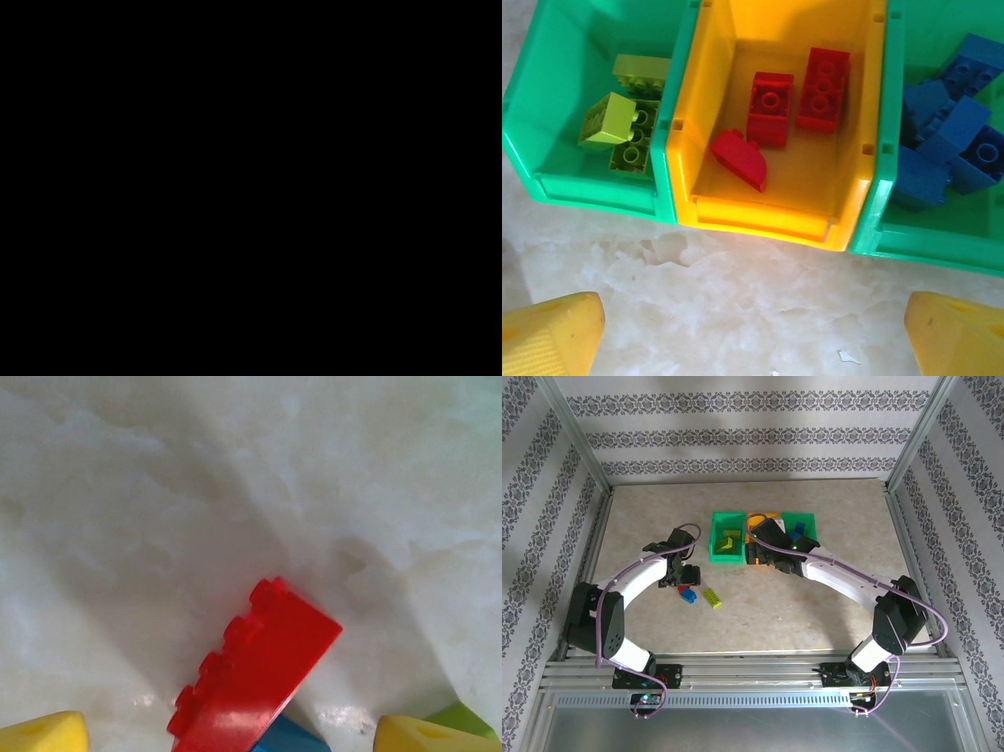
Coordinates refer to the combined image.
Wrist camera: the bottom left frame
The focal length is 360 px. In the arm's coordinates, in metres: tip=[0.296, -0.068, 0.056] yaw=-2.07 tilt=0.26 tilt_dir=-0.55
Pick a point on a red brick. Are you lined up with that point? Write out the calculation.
Red brick: at (257, 681)
Spot straight below the gripper: (230, 706)
Error right in the picture ≈ 0.008 m
Error up in the picture ≈ 0.009 m
Picture right, in the arm's axes = (cos(yaw), sin(yaw)) = (cos(-2.07), sin(-2.07)) = (-0.479, -0.878)
Picture up, in the arm's axes = (-sin(yaw), cos(yaw)) = (0.878, -0.479)
Move = error right * picture right + error up * picture up = 0.008 * (-0.479, -0.878) + 0.009 * (0.878, -0.479) = (0.004, -0.011) m
Target = tip + move = (0.296, -0.068) + (0.004, -0.011) = (0.300, -0.079) m
Distance to move = sqrt(0.004^2 + (-0.011)^2) = 0.012 m
Lined up (within 0.02 m)? 0.012 < 0.02, so yes
